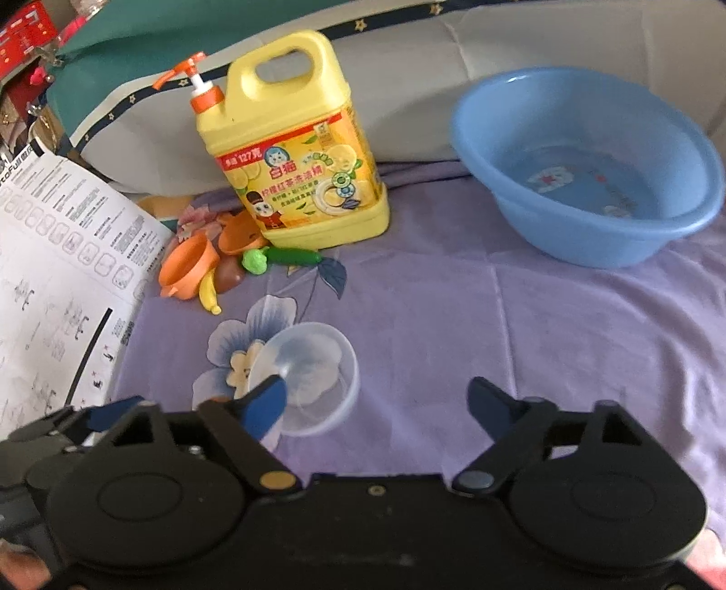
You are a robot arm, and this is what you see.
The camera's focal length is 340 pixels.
Who is nearer to the camera, point (602, 509) or point (98, 199)? Format: JSON
Answer: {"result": "point (602, 509)"}
Who is nearer to the camera, point (396, 266) or point (585, 265)? Format: JSON
Answer: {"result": "point (585, 265)"}
Who is nearer to the camera, point (128, 326) or point (367, 328)? Format: JSON
Answer: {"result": "point (367, 328)"}
Point (475, 95): more than 70 cm from the lens or not? Format: JSON
Answer: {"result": false}
Point (128, 326) to point (98, 199), how far? (Unit: centimeters) Format: JSON
Answer: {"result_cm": 26.9}
Find the real distance, not the image one, between point (367, 328) and point (475, 95). (Unit: centimeters) Format: JSON
Answer: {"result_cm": 26.1}
